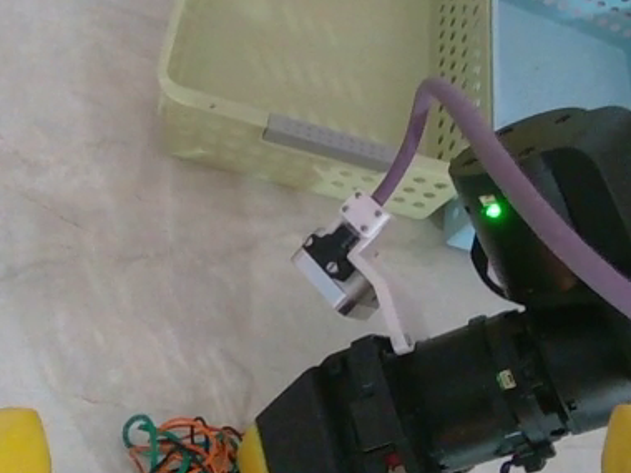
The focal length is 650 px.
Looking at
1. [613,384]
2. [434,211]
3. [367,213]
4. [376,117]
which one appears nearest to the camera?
[613,384]

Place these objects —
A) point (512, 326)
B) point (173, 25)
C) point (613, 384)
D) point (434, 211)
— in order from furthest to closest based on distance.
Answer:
point (434, 211), point (173, 25), point (512, 326), point (613, 384)

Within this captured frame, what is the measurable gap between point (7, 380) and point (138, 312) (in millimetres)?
75

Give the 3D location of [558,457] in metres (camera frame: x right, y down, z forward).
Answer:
(0.157, 0.142, 0.426)

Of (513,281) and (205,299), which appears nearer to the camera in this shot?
(513,281)

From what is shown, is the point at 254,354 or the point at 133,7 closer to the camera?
the point at 254,354

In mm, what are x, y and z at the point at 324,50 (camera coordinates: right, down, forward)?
(7, -143, 495)

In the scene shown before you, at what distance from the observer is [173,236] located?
0.40 m

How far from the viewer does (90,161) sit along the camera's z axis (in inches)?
15.85

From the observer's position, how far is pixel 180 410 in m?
0.36

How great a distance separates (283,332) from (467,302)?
13.4 cm

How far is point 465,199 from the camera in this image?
0.807 ft

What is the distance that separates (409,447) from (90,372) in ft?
0.61

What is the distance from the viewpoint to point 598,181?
210mm

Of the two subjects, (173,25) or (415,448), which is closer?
(415,448)

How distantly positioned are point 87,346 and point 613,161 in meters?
0.28

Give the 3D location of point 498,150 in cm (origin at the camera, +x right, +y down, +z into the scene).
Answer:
(5.4, -2.6, 19.2)

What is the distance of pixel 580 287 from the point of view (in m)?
0.23

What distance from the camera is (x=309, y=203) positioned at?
0.44 metres

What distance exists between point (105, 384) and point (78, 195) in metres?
0.11

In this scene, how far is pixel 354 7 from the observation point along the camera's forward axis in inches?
20.67

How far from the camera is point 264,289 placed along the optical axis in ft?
1.33

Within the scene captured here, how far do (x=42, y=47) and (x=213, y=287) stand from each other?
199 mm
